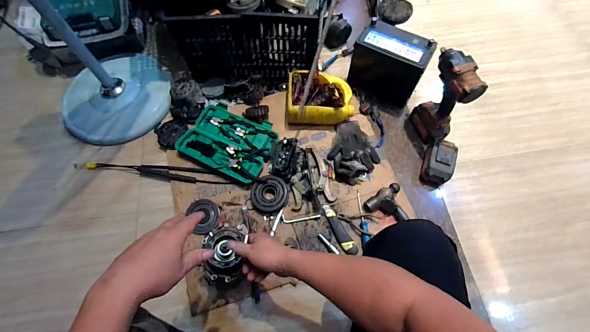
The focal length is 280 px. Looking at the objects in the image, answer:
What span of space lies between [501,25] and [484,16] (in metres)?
0.078

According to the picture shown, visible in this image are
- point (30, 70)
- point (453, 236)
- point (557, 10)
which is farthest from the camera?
point (557, 10)

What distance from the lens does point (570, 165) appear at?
0.947 metres

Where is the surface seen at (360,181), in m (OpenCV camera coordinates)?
(0.211, 0.049, 0.901)

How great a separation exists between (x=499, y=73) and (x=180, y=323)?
1.373 metres

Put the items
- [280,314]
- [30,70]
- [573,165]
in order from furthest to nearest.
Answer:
[30,70]
[573,165]
[280,314]

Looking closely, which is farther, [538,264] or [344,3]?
[344,3]

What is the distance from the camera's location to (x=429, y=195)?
89.4 cm

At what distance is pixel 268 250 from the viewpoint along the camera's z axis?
50.2 centimetres

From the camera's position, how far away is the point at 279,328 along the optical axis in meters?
0.745

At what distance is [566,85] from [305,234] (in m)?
1.151

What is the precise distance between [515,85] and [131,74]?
1.461 meters

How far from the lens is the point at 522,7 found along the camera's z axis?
119.2 centimetres

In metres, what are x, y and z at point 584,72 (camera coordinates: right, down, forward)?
(1.107, -0.357, 1.077)

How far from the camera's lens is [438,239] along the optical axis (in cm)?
45.9

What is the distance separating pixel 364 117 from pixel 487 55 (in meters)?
0.579

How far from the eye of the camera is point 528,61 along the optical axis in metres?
1.088

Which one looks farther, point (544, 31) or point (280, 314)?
point (544, 31)

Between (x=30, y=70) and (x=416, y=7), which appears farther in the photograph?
(x=416, y=7)

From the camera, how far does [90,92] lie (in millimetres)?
1011

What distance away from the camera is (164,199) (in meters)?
0.886

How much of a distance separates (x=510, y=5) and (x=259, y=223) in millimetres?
1380

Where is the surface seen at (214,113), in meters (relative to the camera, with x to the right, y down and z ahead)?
(-0.286, -0.187, 1.001)
